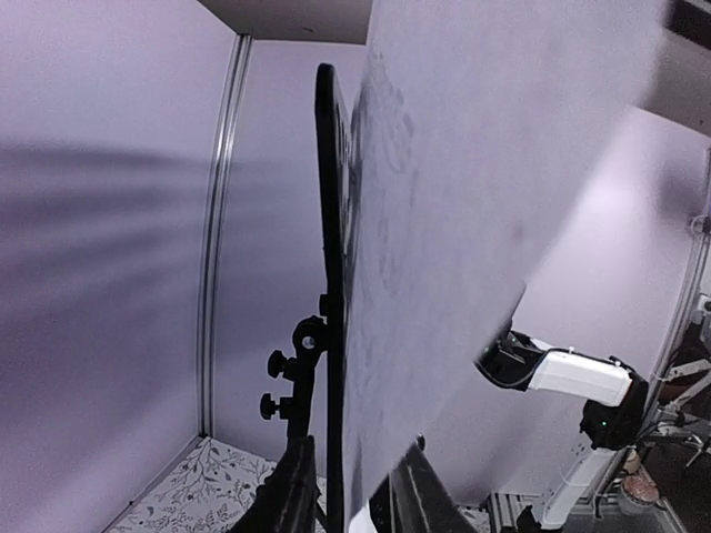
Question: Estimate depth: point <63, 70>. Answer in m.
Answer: Around 0.328 m.

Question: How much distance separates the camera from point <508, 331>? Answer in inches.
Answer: Around 17.5 in.

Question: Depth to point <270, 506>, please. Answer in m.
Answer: Around 0.061 m.

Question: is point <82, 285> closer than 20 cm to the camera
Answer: No.

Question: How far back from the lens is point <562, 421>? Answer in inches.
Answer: Around 27.8 in.

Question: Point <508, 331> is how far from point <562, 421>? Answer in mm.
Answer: Around 465 mm.

